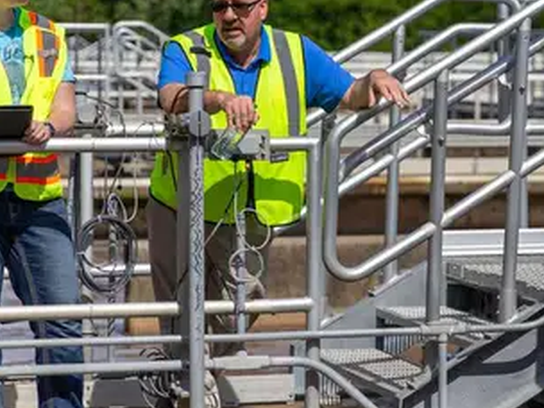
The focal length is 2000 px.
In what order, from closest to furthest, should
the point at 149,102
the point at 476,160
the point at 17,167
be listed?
the point at 17,167
the point at 476,160
the point at 149,102

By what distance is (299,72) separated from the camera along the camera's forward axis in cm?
727

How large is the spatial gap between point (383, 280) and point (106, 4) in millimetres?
61012

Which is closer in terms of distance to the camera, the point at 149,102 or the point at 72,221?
the point at 72,221

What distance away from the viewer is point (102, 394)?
7.93 metres

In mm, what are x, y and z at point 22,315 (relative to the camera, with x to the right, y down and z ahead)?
(-810, 363, 6533)

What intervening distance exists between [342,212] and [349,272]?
39.2 feet

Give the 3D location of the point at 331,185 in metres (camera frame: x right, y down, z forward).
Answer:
(0.21, -0.07, 6.98)

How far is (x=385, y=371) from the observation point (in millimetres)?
7646

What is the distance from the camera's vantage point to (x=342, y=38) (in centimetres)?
7350

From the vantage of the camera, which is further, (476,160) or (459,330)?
(476,160)

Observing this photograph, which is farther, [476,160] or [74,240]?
[476,160]

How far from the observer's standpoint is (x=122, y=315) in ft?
21.2

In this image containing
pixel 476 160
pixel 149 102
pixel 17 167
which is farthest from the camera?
pixel 149 102

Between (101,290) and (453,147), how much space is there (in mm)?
15592

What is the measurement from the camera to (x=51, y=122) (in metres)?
6.82

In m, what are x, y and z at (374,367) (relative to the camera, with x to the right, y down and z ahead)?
(0.40, 0.63, 7.74)

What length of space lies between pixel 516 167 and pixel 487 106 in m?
20.0

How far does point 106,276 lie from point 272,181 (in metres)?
0.80

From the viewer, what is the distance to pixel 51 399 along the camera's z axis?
7.02 metres

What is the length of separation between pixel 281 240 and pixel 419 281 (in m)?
8.67

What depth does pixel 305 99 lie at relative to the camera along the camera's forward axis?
7.32m

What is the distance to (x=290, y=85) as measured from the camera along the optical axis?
7.24 meters
